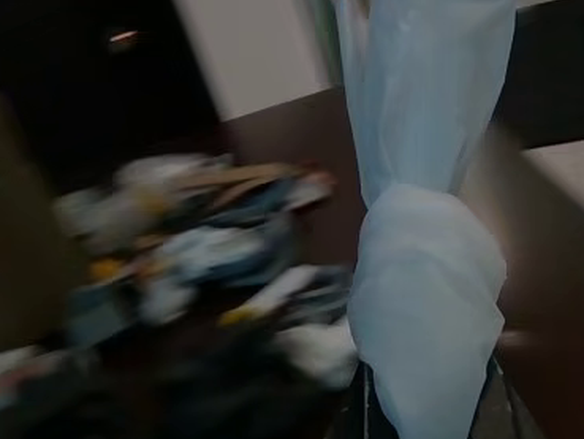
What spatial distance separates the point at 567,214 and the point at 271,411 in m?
0.29

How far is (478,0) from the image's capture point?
110 millimetres

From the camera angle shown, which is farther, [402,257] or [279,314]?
[279,314]

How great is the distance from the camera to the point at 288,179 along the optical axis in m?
0.72

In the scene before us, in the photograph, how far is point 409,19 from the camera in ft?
0.36

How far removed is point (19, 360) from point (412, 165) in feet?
1.72

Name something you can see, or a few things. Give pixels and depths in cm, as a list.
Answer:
- translucent plastic bag (429,197): 9.5 cm

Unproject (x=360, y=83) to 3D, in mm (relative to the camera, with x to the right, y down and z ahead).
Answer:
(13, -25, 119)

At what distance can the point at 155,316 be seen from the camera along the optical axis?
1.780 ft

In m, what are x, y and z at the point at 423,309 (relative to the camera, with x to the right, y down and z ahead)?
(0.017, 0.012, 0.080)

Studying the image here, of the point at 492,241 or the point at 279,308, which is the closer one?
the point at 492,241

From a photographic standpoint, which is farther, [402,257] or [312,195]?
[312,195]

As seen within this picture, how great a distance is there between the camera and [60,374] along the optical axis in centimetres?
46.5

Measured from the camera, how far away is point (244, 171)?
0.76 m

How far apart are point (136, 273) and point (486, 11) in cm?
53.7

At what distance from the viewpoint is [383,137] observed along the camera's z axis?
0.11m

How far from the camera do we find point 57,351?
596 millimetres

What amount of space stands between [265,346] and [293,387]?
0.116 feet
